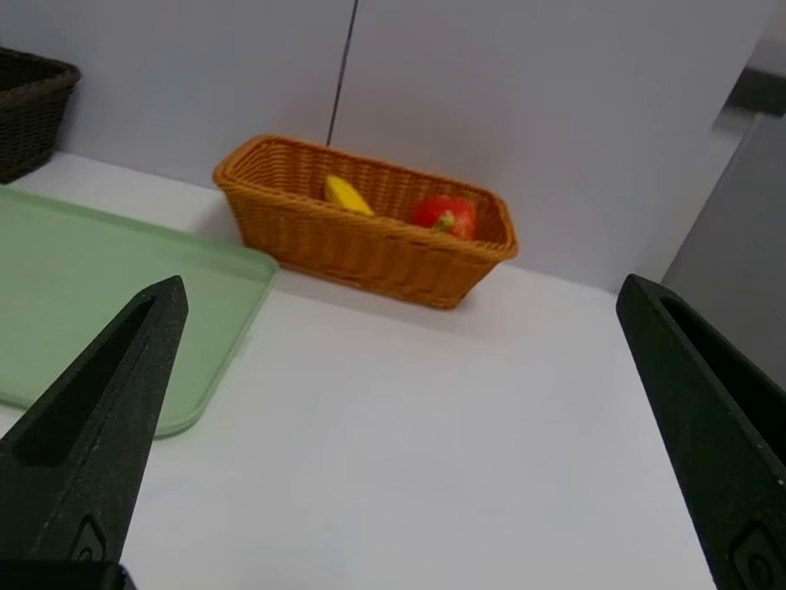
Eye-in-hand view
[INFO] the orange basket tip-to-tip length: 26.1 centimetres.
